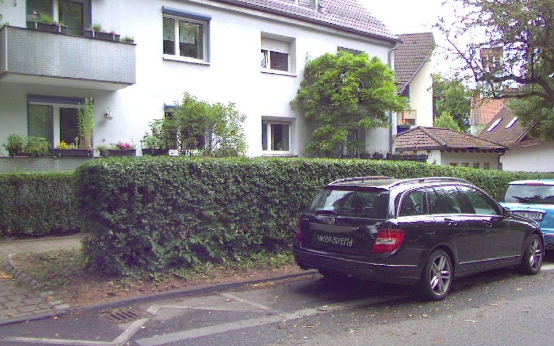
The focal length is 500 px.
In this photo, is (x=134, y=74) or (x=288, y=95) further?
(x=288, y=95)

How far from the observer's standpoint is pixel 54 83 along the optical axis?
1268cm

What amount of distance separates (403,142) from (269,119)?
1104 centimetres

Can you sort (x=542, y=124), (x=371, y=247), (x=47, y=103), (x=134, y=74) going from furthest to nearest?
(x=542, y=124) → (x=134, y=74) → (x=47, y=103) → (x=371, y=247)

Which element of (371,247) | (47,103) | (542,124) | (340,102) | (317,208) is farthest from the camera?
(542,124)

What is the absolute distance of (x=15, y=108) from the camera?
11993 mm

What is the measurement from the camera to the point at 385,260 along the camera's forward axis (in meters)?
5.95

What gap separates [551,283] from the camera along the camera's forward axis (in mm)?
7409

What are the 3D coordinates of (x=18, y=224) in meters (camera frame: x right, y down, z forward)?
(-5.44, 1.04, 9.92)

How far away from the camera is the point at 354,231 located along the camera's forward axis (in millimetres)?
6269

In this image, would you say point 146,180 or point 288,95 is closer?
point 146,180

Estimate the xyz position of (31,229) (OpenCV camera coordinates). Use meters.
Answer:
(-5.09, 1.13, 9.84)

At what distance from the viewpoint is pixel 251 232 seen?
802cm

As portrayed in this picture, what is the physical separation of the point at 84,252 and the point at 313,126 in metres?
14.3

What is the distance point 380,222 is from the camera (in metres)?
6.05

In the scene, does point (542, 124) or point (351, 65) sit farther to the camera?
point (542, 124)

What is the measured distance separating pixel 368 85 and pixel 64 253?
1358cm

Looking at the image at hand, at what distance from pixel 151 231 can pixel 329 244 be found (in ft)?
7.70

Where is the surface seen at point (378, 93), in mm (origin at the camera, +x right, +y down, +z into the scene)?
(3376, -2591, 17576)

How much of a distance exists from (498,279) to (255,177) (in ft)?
12.4

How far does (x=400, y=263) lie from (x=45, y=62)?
31.0 ft

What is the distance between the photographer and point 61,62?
1171 cm

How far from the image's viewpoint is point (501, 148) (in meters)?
36.0
